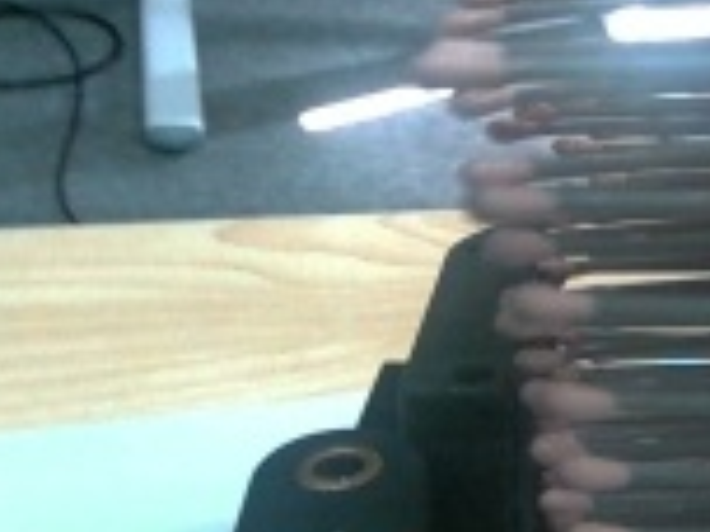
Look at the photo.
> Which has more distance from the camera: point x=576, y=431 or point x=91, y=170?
Point x=91, y=170.
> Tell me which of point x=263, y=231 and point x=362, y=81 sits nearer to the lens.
Point x=263, y=231.
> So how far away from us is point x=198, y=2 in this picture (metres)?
Approximately 1.62 metres.
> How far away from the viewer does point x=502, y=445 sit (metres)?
Approximately 0.08 metres.
